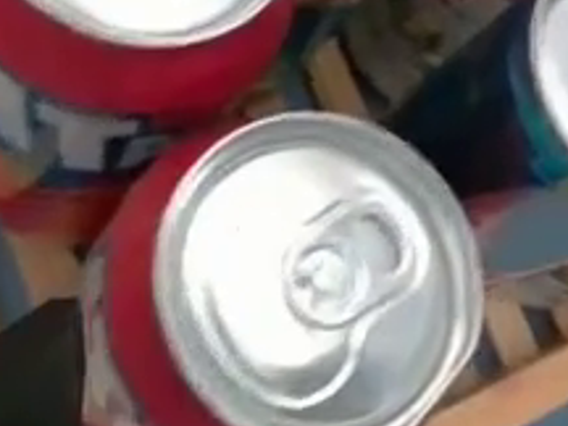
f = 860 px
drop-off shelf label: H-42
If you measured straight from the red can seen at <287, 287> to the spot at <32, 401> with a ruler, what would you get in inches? About 2.3 inches
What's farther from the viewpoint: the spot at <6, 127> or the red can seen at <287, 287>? The spot at <6, 127>
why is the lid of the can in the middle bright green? it isn't green, the lid is silver.
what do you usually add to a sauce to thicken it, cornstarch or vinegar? cornstarch
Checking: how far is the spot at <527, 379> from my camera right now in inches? About 10.1 inches
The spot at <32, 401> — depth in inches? About 3.1 inches
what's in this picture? a close-up from above of some drink cans with silver tops, including red ones and a dark one with teal on it, over a blurry background with light brown strips.
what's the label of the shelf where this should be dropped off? the shelf label is H-42.
